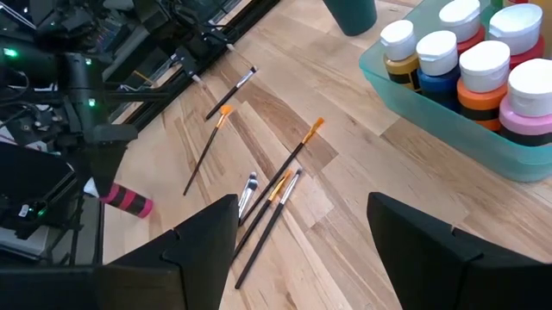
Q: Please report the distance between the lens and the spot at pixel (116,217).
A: 0.516 metres
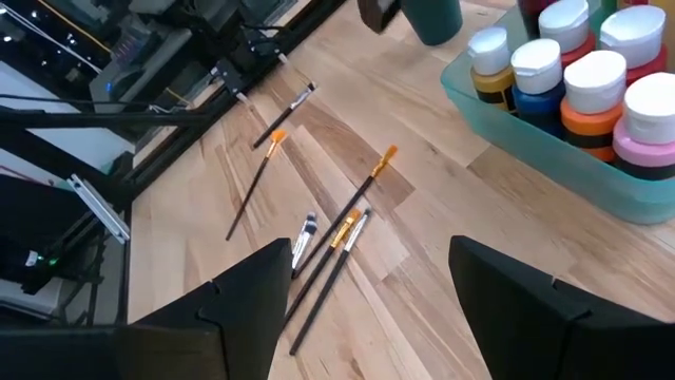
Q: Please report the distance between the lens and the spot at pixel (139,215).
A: 0.624 metres
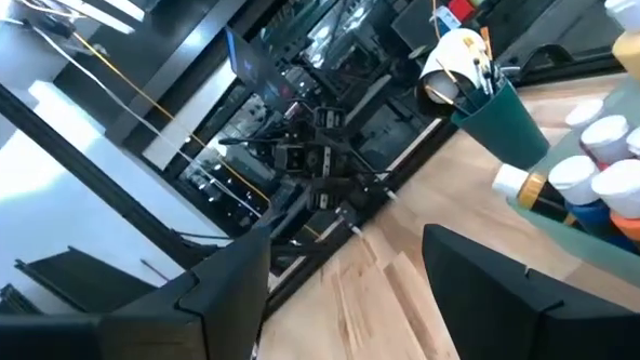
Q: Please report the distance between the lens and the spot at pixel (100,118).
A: 3.369 metres
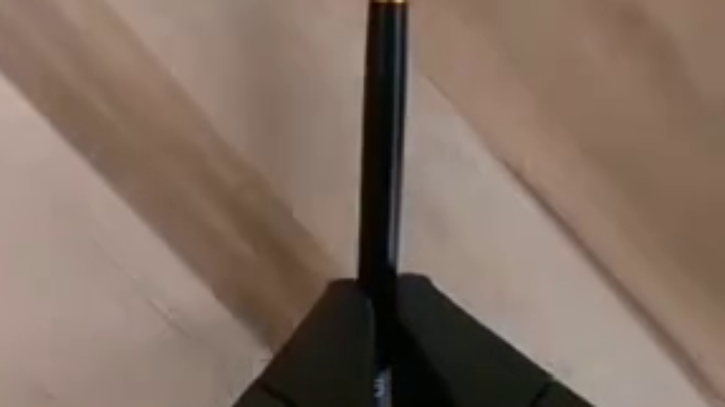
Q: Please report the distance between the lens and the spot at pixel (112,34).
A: 0.109 metres
